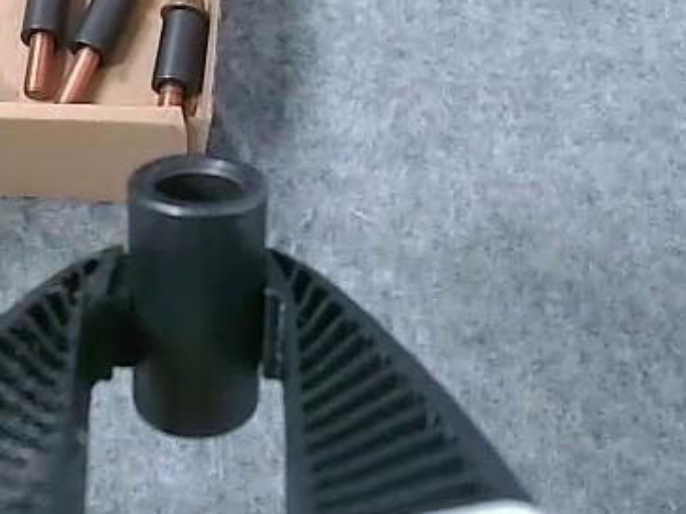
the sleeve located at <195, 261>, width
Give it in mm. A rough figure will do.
20 millimeters.

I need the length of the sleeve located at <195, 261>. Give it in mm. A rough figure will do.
44 millimeters.

